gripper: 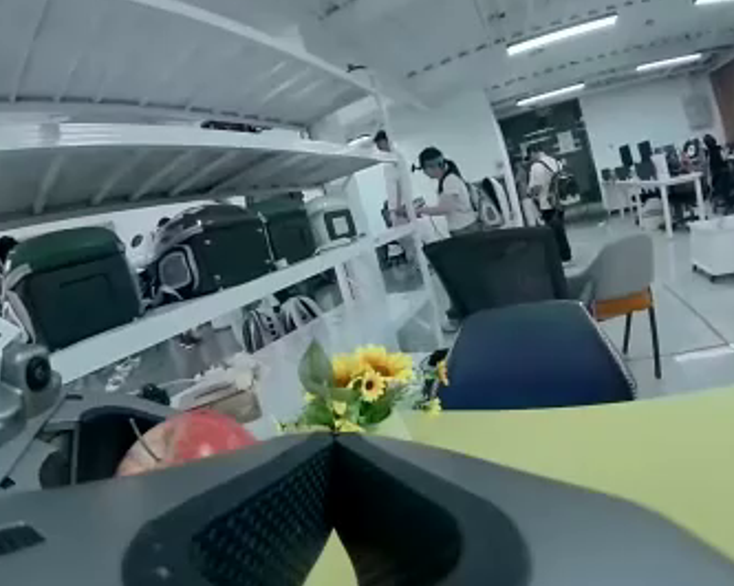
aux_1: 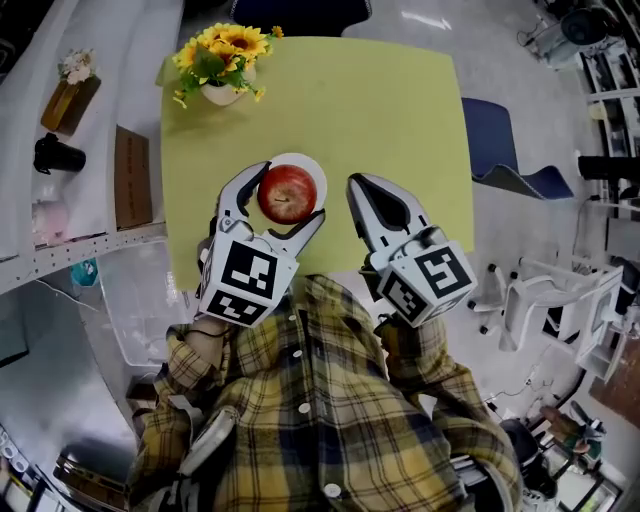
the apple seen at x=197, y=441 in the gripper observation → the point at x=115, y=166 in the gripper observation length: 94 cm.
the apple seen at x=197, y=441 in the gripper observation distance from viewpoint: 13 cm.
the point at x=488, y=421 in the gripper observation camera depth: 50 cm.
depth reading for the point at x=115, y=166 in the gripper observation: 72 cm.
